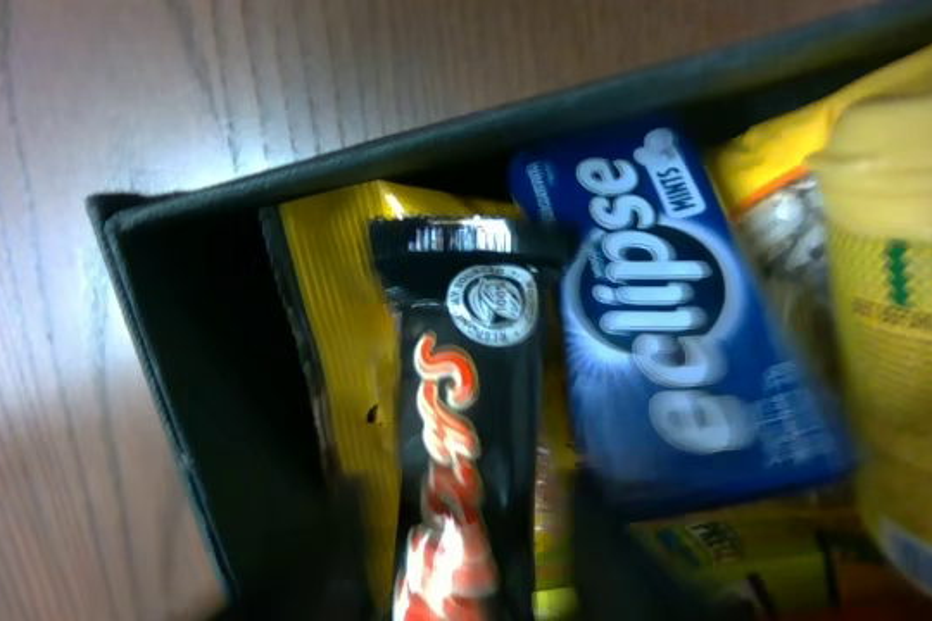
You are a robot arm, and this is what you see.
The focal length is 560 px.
Q1. Q: how far are the fingertips from the yellow packet at pixel (327,328) in millimeters?
A1. 48 millimeters

Q2. How do I get my jaws over to the yellow tub at pixel (931,311)? Need all three directions. Report lengths in millimeters.
A2. right 71 millimeters, up 36 millimeters, forward 4 millimeters

